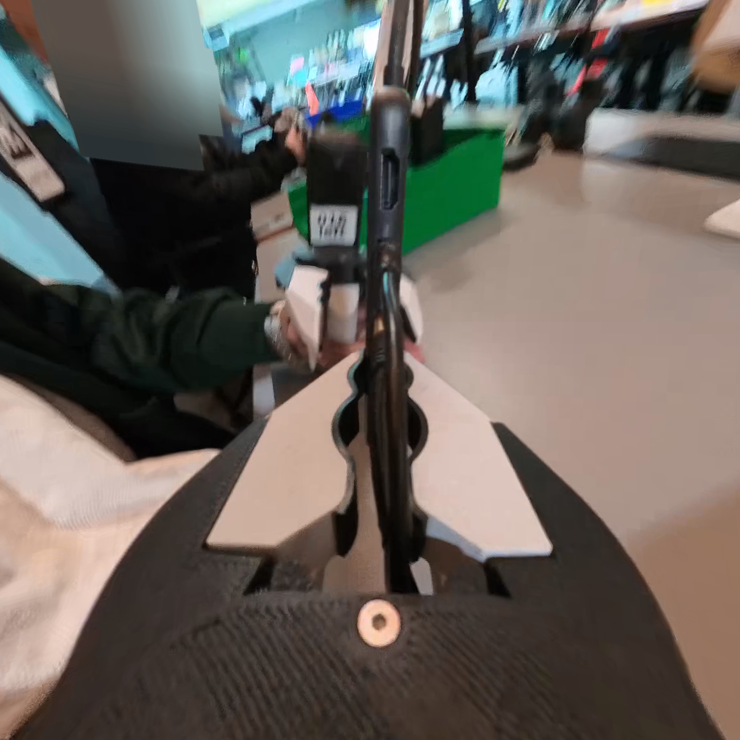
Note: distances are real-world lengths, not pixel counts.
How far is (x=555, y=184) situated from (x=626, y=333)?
1.210ft

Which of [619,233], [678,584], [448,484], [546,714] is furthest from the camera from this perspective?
[619,233]

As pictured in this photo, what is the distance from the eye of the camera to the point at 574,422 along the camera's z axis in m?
0.247

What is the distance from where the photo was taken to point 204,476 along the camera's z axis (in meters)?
0.077

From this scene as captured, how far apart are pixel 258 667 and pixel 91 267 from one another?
207.23 inches

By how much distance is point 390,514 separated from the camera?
0.286 ft

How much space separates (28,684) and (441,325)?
0.371m

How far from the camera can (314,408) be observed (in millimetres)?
98

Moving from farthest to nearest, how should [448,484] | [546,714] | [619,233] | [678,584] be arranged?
[619,233], [678,584], [448,484], [546,714]

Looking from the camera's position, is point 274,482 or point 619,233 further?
point 619,233

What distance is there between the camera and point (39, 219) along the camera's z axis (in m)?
3.635

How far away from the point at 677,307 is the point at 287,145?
3.665ft

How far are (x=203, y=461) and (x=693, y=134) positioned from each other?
2.620ft

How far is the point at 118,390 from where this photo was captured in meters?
0.335

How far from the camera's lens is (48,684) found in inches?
6.21

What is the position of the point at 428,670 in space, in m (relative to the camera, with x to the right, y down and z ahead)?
(0.008, 0.039, 0.044)

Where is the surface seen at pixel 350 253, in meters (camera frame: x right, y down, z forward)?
(-0.016, -0.096, 0.293)

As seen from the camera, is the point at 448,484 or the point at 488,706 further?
the point at 448,484

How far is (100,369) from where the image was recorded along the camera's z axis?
1.156 feet

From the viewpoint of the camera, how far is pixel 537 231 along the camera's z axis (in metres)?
0.459

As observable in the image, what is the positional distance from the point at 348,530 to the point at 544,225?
0.509m

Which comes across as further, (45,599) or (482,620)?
(45,599)

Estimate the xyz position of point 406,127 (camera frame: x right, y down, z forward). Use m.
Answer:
(0.010, -0.065, 0.096)
